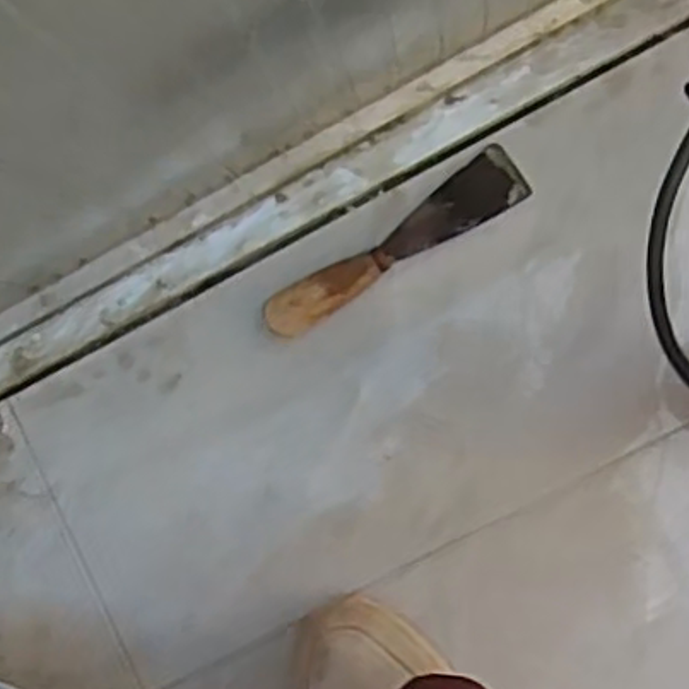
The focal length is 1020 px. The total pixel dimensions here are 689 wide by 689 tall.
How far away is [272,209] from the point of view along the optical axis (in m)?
0.634

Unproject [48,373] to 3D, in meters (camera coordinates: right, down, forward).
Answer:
(-0.194, 0.019, 0.665)

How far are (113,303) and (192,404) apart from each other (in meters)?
0.082

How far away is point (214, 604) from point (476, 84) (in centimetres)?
36.2

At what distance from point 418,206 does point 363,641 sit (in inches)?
10.30

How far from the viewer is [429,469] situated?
63.8cm

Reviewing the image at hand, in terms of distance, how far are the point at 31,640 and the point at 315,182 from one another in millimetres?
345

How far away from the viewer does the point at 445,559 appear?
63.7 cm

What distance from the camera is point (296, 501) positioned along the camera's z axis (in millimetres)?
640

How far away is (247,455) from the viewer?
0.644 m

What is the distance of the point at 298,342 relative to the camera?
63.8 centimetres

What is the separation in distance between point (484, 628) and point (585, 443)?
12.6 cm

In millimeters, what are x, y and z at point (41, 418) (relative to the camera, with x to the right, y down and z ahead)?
(-199, 48, 669)

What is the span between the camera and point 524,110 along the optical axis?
2.051 ft

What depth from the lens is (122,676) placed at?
66.1cm

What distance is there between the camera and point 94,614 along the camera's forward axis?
26.06 inches

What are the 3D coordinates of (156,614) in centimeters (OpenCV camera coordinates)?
(-12.0, 17.1, 65.7)

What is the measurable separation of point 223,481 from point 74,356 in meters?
0.127
